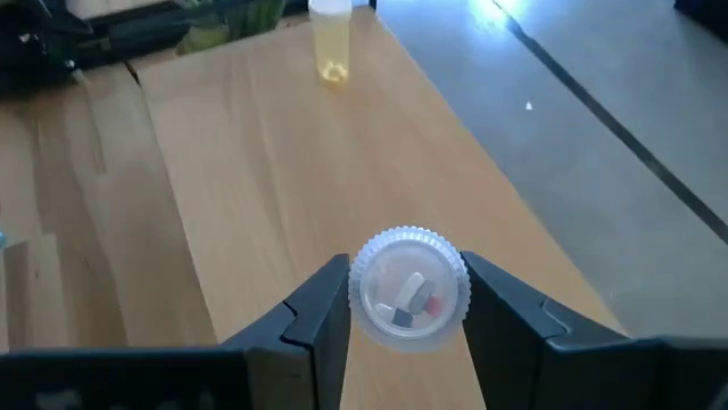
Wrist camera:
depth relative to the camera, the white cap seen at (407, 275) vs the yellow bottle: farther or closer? closer
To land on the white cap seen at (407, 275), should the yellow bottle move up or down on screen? down
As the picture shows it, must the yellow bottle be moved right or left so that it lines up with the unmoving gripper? right
